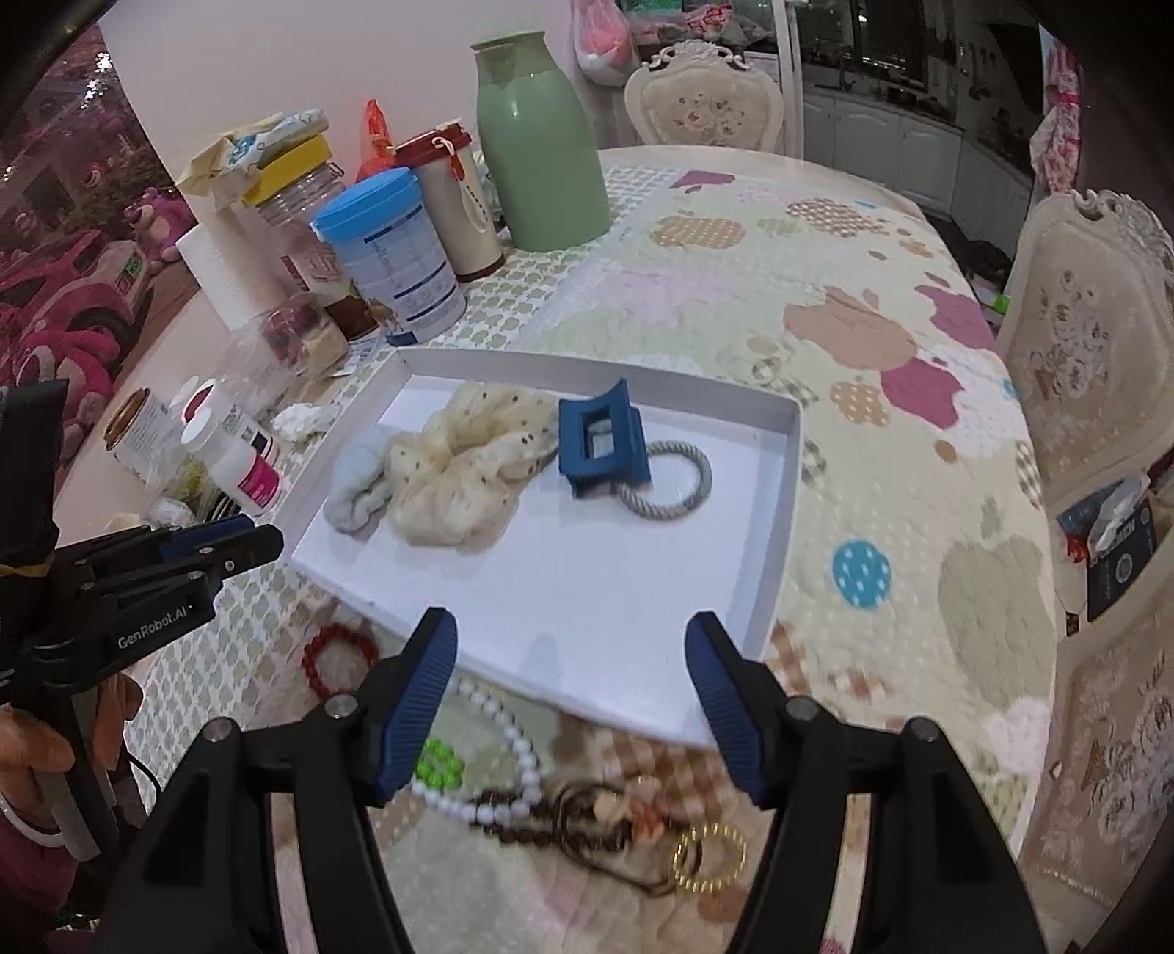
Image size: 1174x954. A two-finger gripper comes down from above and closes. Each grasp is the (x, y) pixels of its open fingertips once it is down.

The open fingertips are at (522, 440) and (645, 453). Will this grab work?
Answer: No

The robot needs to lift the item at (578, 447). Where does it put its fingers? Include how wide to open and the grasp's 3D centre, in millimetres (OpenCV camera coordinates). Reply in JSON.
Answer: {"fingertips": [[555, 503], [666, 436]], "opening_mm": 82, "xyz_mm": [28, -20, 274]}

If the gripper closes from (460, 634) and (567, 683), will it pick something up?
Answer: No

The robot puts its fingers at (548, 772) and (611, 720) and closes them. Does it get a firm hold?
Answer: No

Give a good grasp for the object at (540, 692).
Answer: [[524, 715], [542, 671]]

